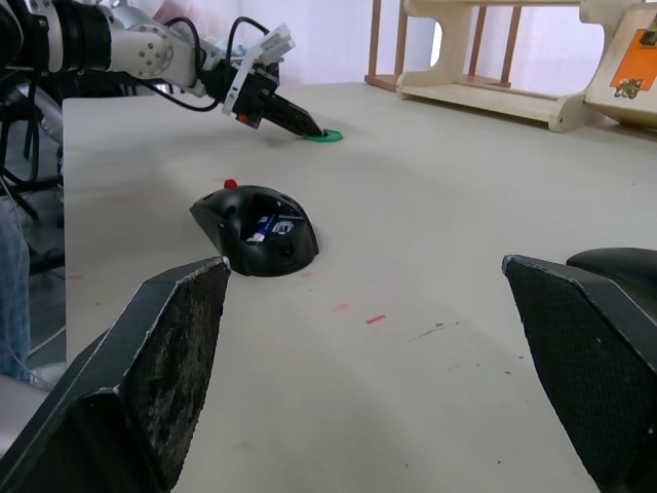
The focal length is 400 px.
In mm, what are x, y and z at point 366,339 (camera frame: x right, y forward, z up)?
(19, 193, -47)

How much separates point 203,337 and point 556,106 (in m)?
0.639

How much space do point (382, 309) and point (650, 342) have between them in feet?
0.510

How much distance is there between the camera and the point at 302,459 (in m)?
0.136

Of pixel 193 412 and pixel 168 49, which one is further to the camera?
pixel 168 49

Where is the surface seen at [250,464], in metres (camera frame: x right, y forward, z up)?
(-0.025, 0.133, -0.075)

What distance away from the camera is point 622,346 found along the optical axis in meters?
0.062

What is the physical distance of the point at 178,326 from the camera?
0.234 feet

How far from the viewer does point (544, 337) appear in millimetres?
85

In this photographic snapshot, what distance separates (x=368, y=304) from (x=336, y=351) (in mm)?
41

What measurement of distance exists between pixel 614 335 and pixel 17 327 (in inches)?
41.40

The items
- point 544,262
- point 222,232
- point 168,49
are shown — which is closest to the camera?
point 544,262

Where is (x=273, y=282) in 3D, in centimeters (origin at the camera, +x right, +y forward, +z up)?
(-3.1, 23.4, -2.4)

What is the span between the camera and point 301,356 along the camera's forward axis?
18.0 cm

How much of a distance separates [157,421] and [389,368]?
129mm

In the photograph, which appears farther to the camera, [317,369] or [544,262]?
[317,369]

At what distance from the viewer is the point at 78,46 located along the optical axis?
1.146 feet

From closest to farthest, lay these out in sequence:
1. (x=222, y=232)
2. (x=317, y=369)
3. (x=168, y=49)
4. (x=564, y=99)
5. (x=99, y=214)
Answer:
(x=317, y=369)
(x=222, y=232)
(x=99, y=214)
(x=168, y=49)
(x=564, y=99)

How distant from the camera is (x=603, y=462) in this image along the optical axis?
67 mm

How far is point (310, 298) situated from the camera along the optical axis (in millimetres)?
222

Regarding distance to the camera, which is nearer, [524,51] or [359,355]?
[359,355]

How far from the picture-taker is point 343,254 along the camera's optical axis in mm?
267

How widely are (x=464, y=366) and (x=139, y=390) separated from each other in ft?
0.497
